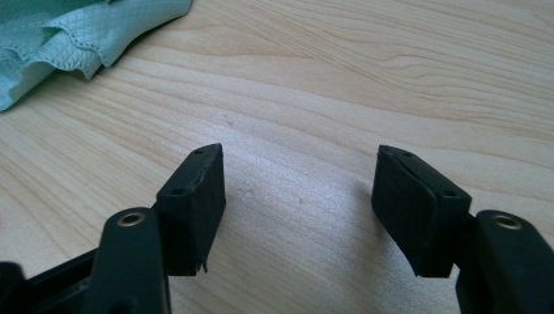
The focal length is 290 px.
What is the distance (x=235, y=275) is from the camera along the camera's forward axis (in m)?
0.095

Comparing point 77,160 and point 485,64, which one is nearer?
point 77,160

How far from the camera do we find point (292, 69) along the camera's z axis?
14.1 cm

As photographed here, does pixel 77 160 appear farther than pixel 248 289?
Yes

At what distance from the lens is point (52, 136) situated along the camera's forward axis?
12.1 cm

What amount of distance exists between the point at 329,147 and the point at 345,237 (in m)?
0.038

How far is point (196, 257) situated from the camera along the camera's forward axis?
0.226 feet

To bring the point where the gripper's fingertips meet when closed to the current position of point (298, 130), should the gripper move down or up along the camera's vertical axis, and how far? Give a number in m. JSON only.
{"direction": "up", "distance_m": 0.018}

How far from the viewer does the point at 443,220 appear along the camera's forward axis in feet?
0.213

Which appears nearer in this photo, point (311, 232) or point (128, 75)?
point (311, 232)

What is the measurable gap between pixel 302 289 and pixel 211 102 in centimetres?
8.7

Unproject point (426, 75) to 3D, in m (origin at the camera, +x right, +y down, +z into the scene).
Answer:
(0.074, -0.040, 0.140)

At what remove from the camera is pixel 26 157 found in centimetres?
11.6

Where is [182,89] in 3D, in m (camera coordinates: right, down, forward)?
(-0.045, -0.032, 0.134)

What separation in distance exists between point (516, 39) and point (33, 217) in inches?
9.51

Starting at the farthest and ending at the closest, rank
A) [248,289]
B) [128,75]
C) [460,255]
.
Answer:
[128,75] → [248,289] → [460,255]

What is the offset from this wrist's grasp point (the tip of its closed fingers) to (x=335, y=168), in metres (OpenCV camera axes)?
(0.015, -0.002, 0.002)

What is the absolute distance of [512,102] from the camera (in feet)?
0.432

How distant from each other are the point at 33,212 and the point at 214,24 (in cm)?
12.2

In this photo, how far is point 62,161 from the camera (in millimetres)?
115

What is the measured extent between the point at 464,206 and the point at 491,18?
15.7 cm

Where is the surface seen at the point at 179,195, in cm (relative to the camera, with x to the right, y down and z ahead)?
(-2.2, 0.9, 6.4)

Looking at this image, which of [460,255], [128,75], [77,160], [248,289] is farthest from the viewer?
[128,75]

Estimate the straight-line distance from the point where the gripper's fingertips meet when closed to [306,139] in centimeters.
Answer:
1.7

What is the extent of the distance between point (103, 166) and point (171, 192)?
0.066 m

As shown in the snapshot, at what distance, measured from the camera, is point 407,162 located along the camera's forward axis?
0.078 m

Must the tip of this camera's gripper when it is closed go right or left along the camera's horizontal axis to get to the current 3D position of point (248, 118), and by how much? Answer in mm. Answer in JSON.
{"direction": "left", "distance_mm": 21}
